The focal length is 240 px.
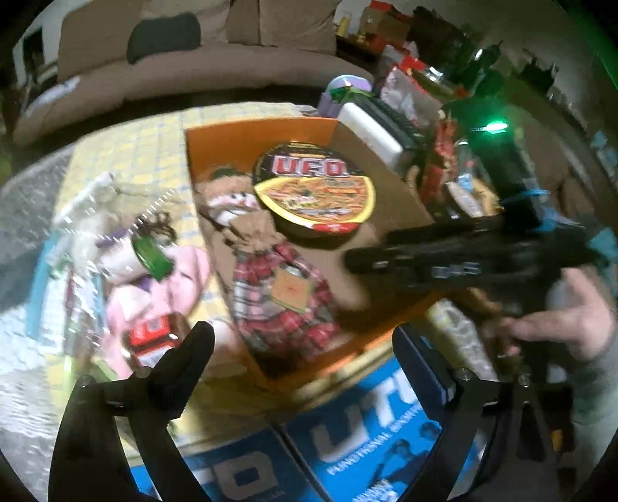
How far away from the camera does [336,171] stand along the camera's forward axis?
32.4 centimetres

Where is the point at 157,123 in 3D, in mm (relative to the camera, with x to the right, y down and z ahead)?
(-304, -278, 371)

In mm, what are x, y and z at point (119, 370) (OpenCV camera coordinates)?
(-178, 109, 159)

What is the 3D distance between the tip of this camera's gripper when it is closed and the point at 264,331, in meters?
0.089

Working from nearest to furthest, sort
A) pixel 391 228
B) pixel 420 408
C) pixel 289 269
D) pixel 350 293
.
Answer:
pixel 420 408 < pixel 289 269 < pixel 350 293 < pixel 391 228

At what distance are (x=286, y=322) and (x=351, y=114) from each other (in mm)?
400

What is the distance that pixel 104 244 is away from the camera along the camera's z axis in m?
0.183

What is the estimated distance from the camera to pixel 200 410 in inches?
7.09

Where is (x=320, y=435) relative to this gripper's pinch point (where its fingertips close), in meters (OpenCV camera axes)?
(0.014, 0.107, 0.020)

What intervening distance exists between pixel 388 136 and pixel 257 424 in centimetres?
45.9

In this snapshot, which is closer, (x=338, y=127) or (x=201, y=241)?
(x=201, y=241)

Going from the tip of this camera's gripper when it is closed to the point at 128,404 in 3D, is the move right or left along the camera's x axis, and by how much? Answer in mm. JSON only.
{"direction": "left", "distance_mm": 59}

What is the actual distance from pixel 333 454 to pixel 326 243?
0.828ft

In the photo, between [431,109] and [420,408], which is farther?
[431,109]

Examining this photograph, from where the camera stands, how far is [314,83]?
915 mm

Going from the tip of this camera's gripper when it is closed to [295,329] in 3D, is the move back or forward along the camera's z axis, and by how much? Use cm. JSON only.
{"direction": "forward", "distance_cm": 9.3}

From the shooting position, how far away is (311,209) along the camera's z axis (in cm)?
27.5

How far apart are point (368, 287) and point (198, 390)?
0.237 meters

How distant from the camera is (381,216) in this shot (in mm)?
336

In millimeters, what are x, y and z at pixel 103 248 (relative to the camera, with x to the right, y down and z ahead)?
(-207, -8, 182)

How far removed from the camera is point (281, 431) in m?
0.148

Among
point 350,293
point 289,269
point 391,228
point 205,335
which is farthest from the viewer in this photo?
point 391,228

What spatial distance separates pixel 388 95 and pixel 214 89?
699 mm

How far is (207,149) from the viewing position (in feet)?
0.907

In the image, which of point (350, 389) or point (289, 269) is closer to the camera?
point (350, 389)

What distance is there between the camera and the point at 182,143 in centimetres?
35.5

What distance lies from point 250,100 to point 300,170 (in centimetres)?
81.9
